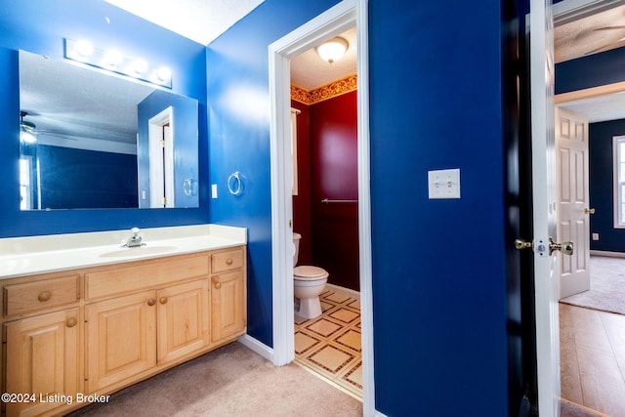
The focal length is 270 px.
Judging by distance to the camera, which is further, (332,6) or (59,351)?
(332,6)

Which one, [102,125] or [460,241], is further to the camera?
[102,125]

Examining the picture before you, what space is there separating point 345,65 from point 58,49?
7.28 feet

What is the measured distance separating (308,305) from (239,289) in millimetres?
783

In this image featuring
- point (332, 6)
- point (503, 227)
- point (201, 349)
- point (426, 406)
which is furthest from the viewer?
point (201, 349)

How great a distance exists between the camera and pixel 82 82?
5.75 ft

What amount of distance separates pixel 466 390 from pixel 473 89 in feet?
3.87

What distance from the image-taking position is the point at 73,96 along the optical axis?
1739 millimetres

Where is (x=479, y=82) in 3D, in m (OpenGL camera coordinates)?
(0.63, 0.48, -1.01)

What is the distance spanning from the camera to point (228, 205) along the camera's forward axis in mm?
2172

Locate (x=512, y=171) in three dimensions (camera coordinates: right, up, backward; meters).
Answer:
(0.80, 0.15, -1.07)

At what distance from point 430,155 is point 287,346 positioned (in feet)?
4.91

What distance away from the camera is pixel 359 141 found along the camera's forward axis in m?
1.34

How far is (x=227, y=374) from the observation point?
1.70 metres

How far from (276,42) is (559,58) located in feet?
8.55

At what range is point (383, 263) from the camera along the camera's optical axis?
130 cm

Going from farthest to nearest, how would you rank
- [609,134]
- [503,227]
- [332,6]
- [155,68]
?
[609,134] → [155,68] → [332,6] → [503,227]

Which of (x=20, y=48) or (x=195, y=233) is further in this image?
(x=195, y=233)

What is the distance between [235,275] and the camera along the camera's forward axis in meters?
1.97

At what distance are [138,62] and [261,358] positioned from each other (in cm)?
232

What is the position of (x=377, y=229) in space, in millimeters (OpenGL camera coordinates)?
(318, -105, -1315)

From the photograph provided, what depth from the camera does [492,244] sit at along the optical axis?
99cm

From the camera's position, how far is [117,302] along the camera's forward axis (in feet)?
4.63
